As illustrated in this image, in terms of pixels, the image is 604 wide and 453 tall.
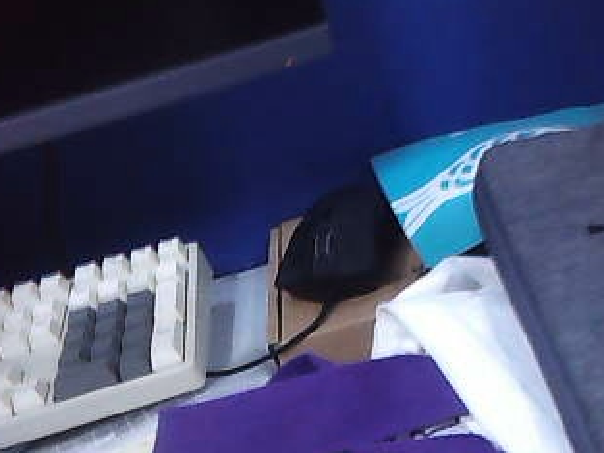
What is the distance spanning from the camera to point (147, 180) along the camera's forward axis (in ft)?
2.07

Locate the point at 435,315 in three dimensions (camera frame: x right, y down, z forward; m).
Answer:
(0.058, 0.038, 0.376)

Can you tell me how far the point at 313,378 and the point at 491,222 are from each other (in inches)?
5.01

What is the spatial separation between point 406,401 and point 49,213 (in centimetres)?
37.6

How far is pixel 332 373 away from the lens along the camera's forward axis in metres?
0.34

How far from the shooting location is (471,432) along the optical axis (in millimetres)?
308

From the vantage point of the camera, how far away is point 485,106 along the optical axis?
24.57 inches

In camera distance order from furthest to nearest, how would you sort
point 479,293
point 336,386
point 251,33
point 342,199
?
point 342,199
point 251,33
point 479,293
point 336,386

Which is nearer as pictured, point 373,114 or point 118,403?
point 118,403

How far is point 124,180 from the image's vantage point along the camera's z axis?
2.069 ft

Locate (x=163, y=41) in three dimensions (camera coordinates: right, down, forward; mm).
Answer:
(-71, -96, 477)

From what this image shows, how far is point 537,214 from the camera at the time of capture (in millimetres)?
392

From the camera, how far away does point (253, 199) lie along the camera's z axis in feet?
2.11

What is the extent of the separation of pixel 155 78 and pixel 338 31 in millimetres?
160

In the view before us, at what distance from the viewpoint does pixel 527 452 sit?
0.31 meters

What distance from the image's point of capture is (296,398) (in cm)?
33.4

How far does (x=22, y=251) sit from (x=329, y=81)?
0.25 metres

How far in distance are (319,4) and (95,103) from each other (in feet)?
0.42

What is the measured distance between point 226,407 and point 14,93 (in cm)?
23.0

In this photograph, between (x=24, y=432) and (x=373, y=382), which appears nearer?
(x=373, y=382)

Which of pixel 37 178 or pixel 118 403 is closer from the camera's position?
pixel 118 403

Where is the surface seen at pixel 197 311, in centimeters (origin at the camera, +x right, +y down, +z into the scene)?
(-6.4, 5.2, 54.6)

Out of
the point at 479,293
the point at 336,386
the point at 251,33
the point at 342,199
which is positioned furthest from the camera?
the point at 342,199
